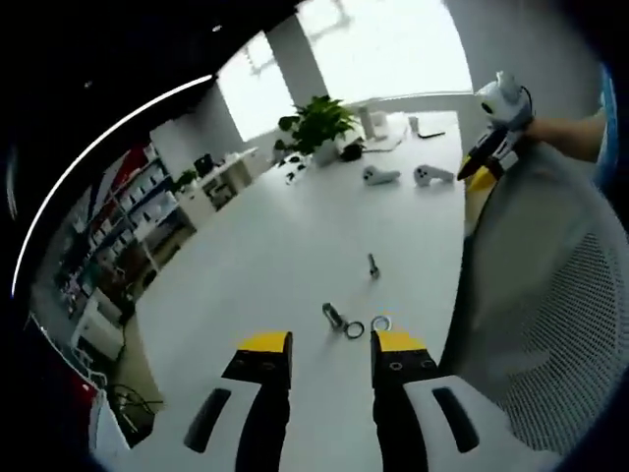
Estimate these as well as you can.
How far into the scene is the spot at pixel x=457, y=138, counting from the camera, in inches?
31.4 inches.
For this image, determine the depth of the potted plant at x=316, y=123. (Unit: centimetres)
87.6 centimetres.
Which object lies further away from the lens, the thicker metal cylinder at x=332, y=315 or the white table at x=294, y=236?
The white table.
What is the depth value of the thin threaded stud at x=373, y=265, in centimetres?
39.2 centimetres.
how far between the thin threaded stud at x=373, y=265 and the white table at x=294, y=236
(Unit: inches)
11.6 inches.
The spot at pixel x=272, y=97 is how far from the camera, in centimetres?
286.3 centimetres.
